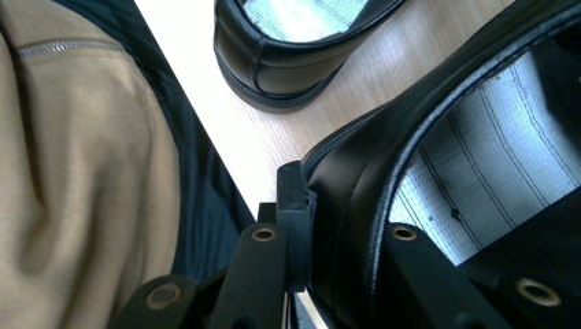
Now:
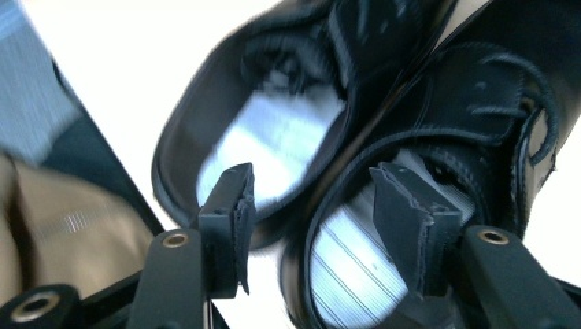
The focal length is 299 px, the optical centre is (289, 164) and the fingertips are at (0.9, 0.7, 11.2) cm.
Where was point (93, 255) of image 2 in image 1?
[91, 86]
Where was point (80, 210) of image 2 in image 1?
[72, 40]
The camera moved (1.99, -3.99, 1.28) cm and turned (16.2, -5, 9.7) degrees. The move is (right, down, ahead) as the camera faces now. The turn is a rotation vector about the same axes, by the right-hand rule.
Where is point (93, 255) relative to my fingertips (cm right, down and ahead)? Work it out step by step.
Match in image 1: (91, 86)
Lens distortion: small
Corrected for the turn = (91, 86) rotated by (-16.2, 5, -9.7) degrees = (127, 203)
Shift in y = 203 − 255 = -52 px
Pixels from centre = 203 − 164 = 39 px
Depth = (focal length × move down − pixels from centre × move ahead) / shift = (299 × (-3.99) − 39 × 1.28) / (-52) = (-1193.01 − 49.92) / (-52) = -1242.93 / (-52) = 23.9 cm
Right of the camera ≈ -15.9 cm
Down from the camera ≈ 7.4 cm
Offset = (right, down, depth) − fingertips = (-15.9, 7.4, 23.9) − (0.9, 0.7, 11.2) = (-16.8, 6.7, 12.7) cm
Between the fingers? no
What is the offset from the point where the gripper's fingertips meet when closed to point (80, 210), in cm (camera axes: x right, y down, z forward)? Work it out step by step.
Match in image 1: (72, 40)
Lens distortion: small
Corrected for the turn = (72, 40) rotated by (-16.2, 5, -9.7) degrees = (111, 166)
Shift in y = 166 − 210 = -44 px
Pixels from centre = 166 − 164 = 2 px
Depth = (focal length × move down − pixels from centre × move ahead) / shift = (299 × (-3.99) − 2 × 1.28) / (-44) = (-1193.01 − 2.56) / (-44) = -1195.57 / (-44) = 27.2 cm
Right of the camera ≈ -19.3 cm
Down from the camera ≈ 4.2 cm
Offset = (right, down, depth) − fingertips = (-19.3, 4.2, 27.2) − (0.9, 0.7, 11.2) = (-20.2, 3.5, 16.0) cm
Between the fingers? no
